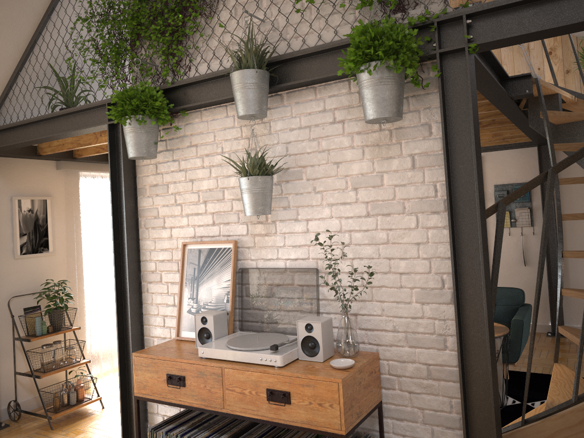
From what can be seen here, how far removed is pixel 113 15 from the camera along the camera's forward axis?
3.41 m

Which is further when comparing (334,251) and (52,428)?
(52,428)

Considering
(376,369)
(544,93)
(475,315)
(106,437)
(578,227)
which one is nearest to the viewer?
(475,315)

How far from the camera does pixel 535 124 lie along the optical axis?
12.4 feet

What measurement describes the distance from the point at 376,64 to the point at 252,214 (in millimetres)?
970

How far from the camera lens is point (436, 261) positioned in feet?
7.77

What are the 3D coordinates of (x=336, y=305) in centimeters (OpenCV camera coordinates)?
(23, 56, 263)

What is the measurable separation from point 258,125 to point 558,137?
7.50 ft

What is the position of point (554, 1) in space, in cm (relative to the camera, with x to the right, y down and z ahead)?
(108, -81, 208)

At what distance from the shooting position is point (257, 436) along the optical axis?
2562 millimetres

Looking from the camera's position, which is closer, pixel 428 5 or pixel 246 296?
pixel 428 5

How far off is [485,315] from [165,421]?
1809 millimetres

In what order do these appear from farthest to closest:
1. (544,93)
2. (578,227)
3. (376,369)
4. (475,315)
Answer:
1. (578,227)
2. (544,93)
3. (376,369)
4. (475,315)

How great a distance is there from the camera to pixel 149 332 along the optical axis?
10.9 feet

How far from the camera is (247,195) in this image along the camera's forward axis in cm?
261

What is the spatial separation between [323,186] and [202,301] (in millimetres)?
1012

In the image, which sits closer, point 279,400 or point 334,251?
point 279,400

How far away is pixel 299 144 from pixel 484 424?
1.61 meters

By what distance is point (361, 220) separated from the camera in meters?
2.56

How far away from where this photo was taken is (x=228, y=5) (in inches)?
118

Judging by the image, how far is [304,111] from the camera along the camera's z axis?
273 cm

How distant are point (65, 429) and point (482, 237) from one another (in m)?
3.81

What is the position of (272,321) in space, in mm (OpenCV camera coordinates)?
(-106, 688, 2796)
